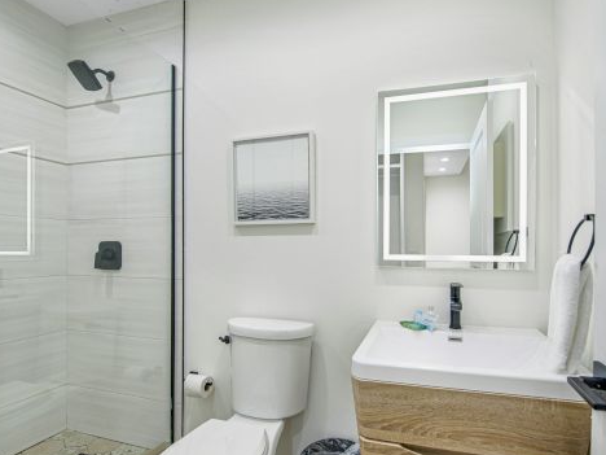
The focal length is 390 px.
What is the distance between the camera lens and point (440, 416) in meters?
1.11

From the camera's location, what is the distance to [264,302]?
6.07 ft

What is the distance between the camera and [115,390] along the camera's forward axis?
188 cm

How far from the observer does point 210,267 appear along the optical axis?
6.42 ft

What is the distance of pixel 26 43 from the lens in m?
1.65

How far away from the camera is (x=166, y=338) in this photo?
2.00 metres

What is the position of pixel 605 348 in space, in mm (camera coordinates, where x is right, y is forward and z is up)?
(552, 728, -220)

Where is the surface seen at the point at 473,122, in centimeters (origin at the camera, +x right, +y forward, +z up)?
(69, 162, 43)

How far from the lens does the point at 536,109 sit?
5.04 feet

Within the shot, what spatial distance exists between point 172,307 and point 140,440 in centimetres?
66

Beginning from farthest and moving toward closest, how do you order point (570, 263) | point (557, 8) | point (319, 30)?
1. point (319, 30)
2. point (557, 8)
3. point (570, 263)

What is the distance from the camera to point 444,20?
5.38 ft

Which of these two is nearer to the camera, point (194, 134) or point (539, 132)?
point (539, 132)

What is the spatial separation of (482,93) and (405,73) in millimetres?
319

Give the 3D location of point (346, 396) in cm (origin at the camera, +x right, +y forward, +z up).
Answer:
(19, 172, -74)

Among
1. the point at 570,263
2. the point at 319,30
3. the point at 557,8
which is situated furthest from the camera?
the point at 319,30

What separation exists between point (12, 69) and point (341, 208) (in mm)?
1471

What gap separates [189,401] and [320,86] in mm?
1696

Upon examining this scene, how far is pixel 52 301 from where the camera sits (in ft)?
5.52

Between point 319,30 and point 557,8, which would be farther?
point 319,30

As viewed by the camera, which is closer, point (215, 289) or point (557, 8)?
point (557, 8)

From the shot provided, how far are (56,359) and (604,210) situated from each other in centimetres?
202

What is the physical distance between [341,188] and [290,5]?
905 mm
